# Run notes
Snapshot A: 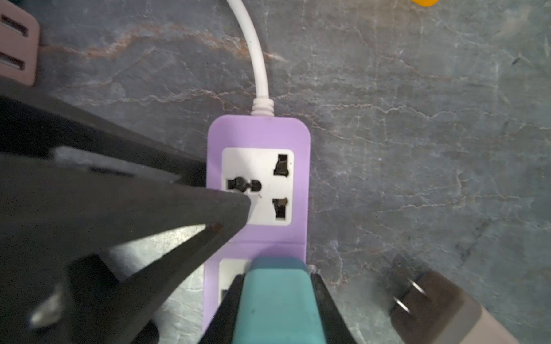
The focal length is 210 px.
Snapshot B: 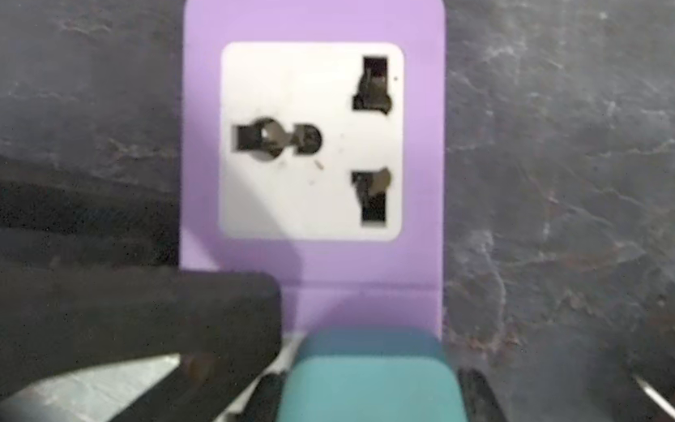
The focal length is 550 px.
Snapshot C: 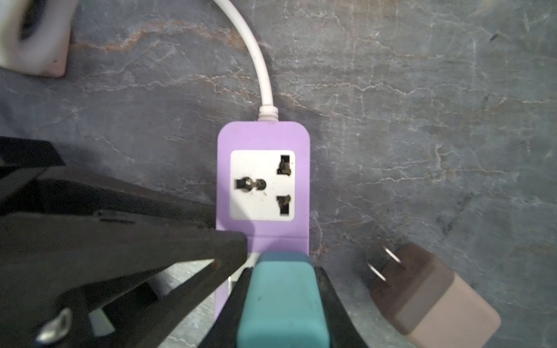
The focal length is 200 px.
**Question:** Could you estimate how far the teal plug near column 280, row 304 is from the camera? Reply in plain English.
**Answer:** Somewhere near 6.2cm.

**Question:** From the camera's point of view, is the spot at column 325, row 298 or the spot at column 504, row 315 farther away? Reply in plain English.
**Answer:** The spot at column 504, row 315 is farther.

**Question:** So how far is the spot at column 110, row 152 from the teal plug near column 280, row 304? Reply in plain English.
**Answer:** Just about 15.6cm.

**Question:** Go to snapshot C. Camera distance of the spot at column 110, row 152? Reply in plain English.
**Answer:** About 14.2cm.

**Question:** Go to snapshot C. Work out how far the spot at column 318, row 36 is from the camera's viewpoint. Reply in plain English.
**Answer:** Estimated at 13.1cm.

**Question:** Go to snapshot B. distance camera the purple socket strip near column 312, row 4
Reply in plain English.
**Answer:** It's about 9.5cm away.

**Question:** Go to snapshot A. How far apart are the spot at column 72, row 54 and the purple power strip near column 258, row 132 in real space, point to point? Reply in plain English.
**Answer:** They're about 13.0cm apart.

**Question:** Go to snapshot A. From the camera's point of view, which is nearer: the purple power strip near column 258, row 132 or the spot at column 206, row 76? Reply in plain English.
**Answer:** That's the purple power strip near column 258, row 132.

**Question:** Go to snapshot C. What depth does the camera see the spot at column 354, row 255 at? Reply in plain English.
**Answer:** 12.7cm.

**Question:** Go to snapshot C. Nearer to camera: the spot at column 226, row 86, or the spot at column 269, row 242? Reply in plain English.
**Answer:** Should be the spot at column 269, row 242.

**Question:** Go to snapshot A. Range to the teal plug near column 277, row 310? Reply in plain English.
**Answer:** About 6.4cm from the camera.

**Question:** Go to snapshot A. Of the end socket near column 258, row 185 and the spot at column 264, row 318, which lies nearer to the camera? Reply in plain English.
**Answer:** The spot at column 264, row 318 is nearer.

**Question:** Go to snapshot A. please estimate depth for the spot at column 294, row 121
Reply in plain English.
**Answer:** The spot at column 294, row 121 sits about 9.7cm away.

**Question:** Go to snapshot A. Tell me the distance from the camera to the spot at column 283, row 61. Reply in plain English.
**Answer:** 12.6cm.

